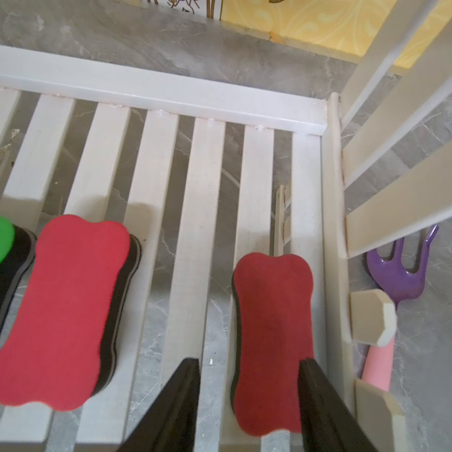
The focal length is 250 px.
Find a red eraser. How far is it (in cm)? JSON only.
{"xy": [271, 281], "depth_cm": 11.9}
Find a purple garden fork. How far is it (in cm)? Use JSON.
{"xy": [404, 284], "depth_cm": 28.5}
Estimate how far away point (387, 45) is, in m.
0.118
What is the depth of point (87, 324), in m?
0.103
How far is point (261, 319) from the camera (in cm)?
11.3
